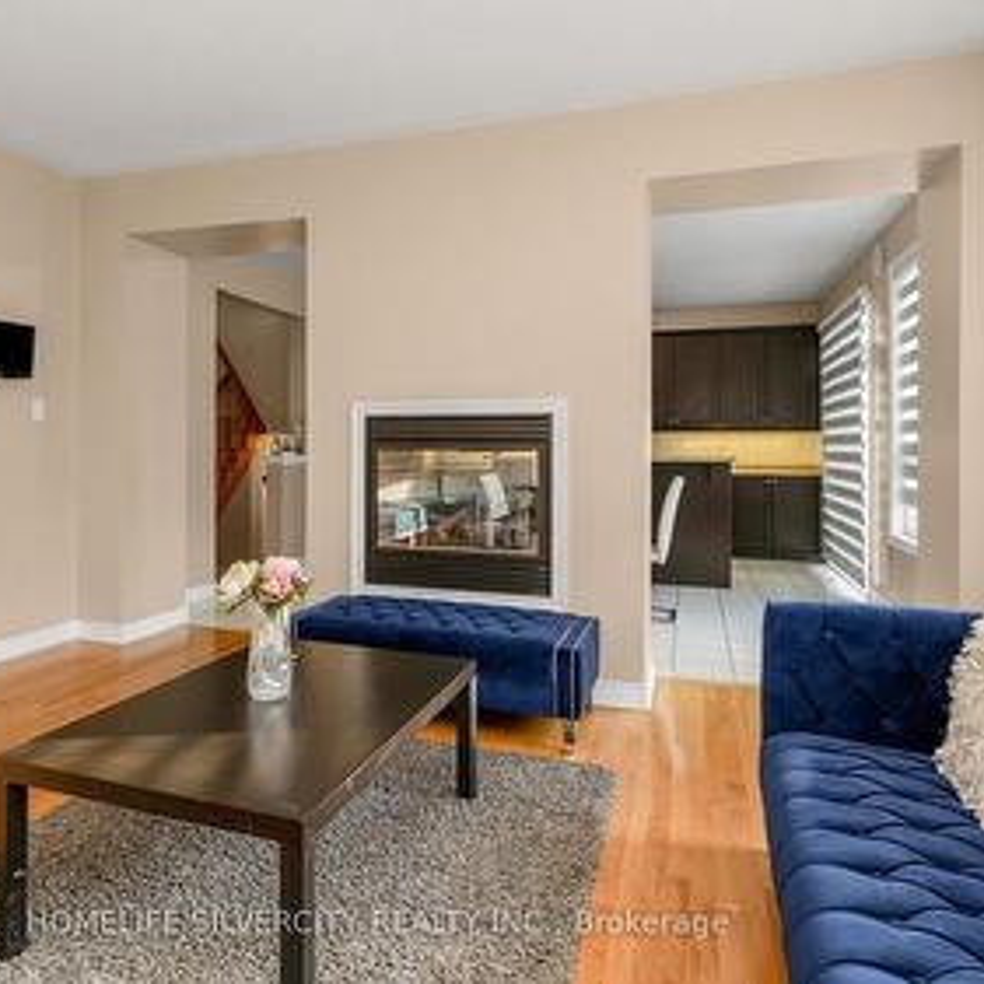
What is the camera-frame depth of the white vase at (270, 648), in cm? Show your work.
Opposite edges: (274, 609), (267, 702)
Actual span across the view ≈ 25.6 cm
Span in pixels = √((274 - 267)² + (702 - 609)²) = 93 px
Focal length ≈ 800 px
Depth = focal length · actual span / span in pixels = 800 · 25.6 / 93 = 220.2 cm
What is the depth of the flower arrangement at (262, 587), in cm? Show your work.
Opposite edges: (216, 584), (309, 584)
Actual span across the view ≈ 24.9 cm
Span in pixels = 309 - 216 = 93 px
Depth = focal length · actual span / span in pixels = 800 · 24.9 / 93 = 214.2 cm
